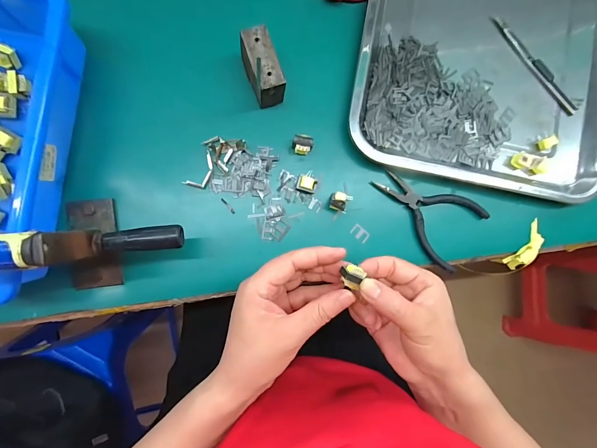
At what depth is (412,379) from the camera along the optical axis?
0.900 ft

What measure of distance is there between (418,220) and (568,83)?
242mm

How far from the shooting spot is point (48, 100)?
0.809ft

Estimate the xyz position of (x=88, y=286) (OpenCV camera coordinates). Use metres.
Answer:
(-0.191, 0.057, 0.292)

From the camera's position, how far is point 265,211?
1.047 ft

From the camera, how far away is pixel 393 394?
0.897 ft

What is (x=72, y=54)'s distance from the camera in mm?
273

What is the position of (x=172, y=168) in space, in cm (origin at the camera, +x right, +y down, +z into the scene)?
(-12.0, -5.3, 30.5)

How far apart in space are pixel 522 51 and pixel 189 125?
37.2 cm

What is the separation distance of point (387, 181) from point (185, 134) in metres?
0.209

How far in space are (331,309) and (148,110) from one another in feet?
0.819

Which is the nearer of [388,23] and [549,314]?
[388,23]

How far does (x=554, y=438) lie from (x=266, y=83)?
163.8 cm

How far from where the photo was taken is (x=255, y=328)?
24.0 centimetres

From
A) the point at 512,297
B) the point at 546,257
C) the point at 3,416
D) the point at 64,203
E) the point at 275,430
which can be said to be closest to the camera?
the point at 275,430

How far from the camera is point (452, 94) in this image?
345 millimetres

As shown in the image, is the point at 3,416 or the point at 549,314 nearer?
the point at 3,416

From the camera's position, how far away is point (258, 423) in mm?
247

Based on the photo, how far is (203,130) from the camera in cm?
31.6

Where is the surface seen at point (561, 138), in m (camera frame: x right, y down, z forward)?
(0.295, -0.096, 0.360)

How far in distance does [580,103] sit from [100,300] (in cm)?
54.4

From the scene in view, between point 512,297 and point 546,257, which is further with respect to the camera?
point 512,297

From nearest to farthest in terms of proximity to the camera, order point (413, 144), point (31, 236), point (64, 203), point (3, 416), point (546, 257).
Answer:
point (31, 236) < point (64, 203) < point (413, 144) < point (3, 416) < point (546, 257)
